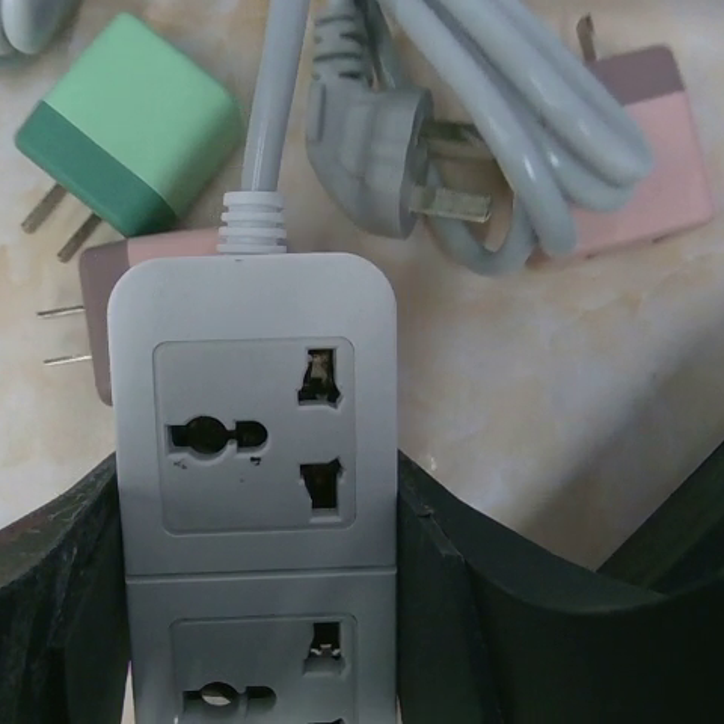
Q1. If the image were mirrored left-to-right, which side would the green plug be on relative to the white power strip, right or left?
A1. right

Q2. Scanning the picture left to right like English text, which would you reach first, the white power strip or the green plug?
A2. the green plug

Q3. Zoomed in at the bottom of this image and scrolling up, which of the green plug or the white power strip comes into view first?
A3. the white power strip

